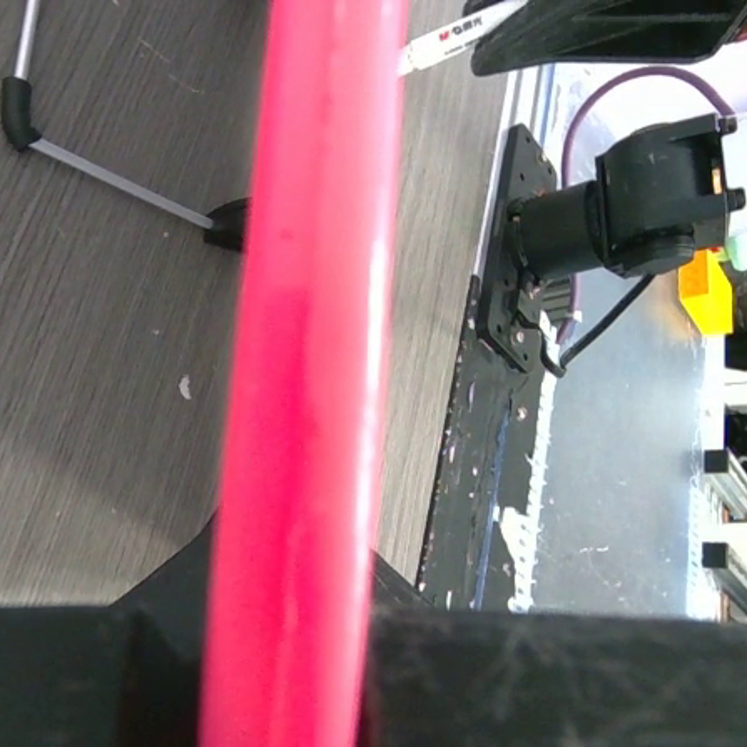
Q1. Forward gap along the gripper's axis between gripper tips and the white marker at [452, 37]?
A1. 172 mm

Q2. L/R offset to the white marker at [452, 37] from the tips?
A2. 59 mm to the right

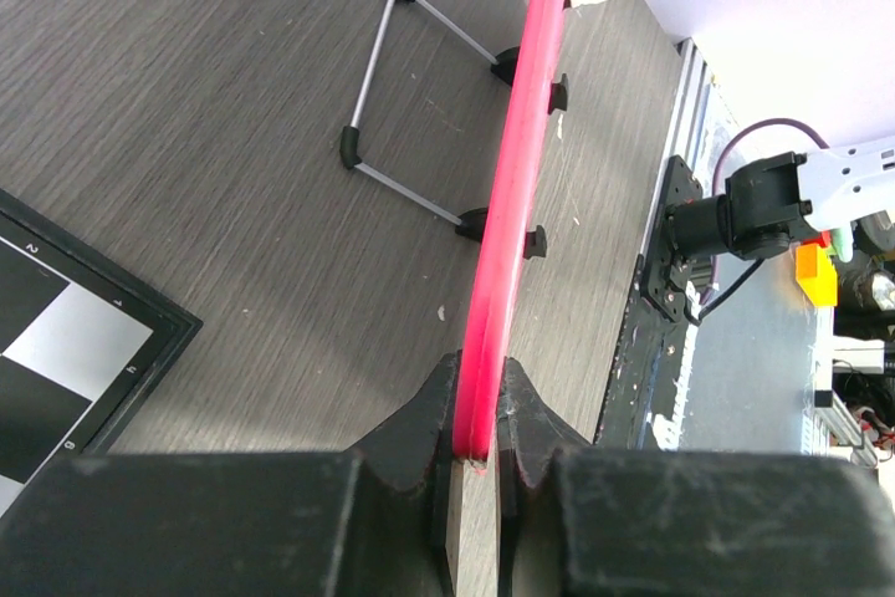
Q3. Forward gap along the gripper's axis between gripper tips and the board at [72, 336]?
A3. 46 mm

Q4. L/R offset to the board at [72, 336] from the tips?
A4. 165 mm to the left

